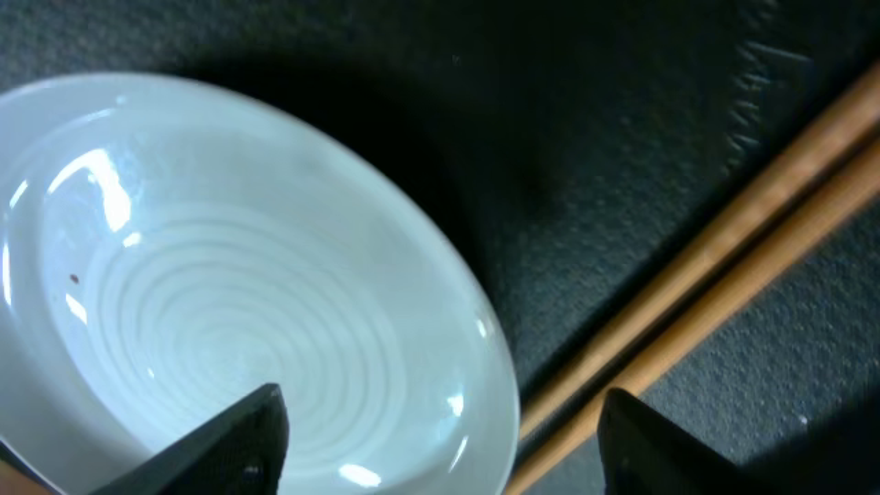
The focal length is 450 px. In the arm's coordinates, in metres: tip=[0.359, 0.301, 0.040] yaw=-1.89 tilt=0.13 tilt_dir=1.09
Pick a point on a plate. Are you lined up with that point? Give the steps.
Plate: pixel (227, 266)
Going straight down, the gripper lands at: (452, 316)
Offset right in the image ≈ -0.073 m
Offset up in the image ≈ 0.007 m
Image right, in the arm's axes = (cos(yaw), sin(yaw)) = (cos(-1.89), sin(-1.89)) = (-0.314, -0.949)
Image up, in the arm's axes = (-sin(yaw), cos(yaw)) = (0.949, -0.314)
Move = offset right × image right + offset up × image up = -0.073 × (-0.314, -0.949) + 0.007 × (0.949, -0.314) = (0.030, 0.067) m
Target = tip + move = (0.359, 0.301) + (0.030, 0.067) = (0.389, 0.368) m
Length of the move = √(0.030² + 0.067²) = 0.073 m
Lined up (within 0.02 m)? 0.073 ≥ 0.02, so no
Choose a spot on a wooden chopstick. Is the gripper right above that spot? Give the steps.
Wooden chopstick: pixel (847, 121)
Going straight down, the gripper lands at: (452, 316)
Offset right in the image ≈ 0.085 m
Offset up in the image ≈ 0.056 m
Image right, in the arm's axes = (cos(yaw), sin(yaw)) = (cos(-1.89), sin(-1.89)) = (-0.314, -0.949)
Image up, in the arm's axes = (-sin(yaw), cos(yaw)) = (0.949, -0.314)
Move = offset right × image right + offset up × image up = 0.085 × (-0.314, -0.949) + 0.056 × (0.949, -0.314) = (0.026, -0.098) m
Target = tip + move = (0.359, 0.301) + (0.026, -0.098) = (0.385, 0.203) m
Length of the move = √(0.026² + (-0.098)²) = 0.101 m
Lined up (within 0.02 m)? 0.101 ≥ 0.02, so no
